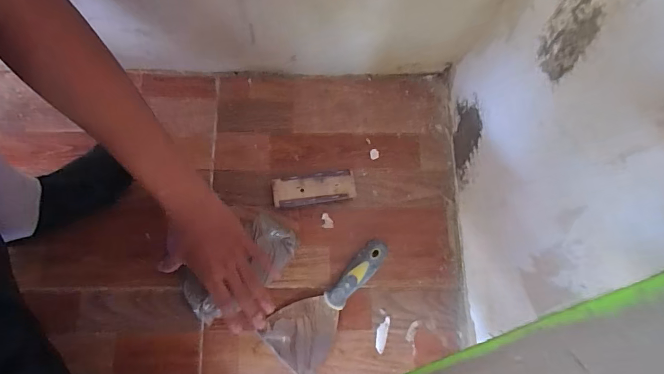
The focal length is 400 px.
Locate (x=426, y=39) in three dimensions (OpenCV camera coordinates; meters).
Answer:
(0.123, -0.194, 0.535)

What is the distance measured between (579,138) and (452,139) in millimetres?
267

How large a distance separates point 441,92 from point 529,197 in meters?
0.278

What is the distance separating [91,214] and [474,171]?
53.4 centimetres

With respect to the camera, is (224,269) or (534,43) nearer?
(534,43)

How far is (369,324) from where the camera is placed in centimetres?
54.7

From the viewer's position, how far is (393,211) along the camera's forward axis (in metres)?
0.585

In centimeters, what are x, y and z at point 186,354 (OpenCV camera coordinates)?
(-19.4, 22.3, 52.3)

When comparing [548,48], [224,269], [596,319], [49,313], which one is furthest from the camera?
[49,313]

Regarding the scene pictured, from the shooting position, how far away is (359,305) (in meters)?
0.552

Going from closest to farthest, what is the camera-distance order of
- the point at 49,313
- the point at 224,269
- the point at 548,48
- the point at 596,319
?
the point at 596,319 → the point at 548,48 → the point at 224,269 → the point at 49,313

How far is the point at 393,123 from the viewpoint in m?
0.619

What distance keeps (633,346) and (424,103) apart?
0.540 m

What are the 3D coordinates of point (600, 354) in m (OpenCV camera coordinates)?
(0.084, 0.053, 0.129)

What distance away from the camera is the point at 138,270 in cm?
54.5

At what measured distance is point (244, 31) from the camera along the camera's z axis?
504mm

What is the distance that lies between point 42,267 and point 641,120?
2.239ft

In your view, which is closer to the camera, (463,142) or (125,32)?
(125,32)

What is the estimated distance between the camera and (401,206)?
58.7 cm

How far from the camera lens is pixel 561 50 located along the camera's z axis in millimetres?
360

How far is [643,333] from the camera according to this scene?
0.417ft

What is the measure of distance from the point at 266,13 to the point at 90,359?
50.5 centimetres
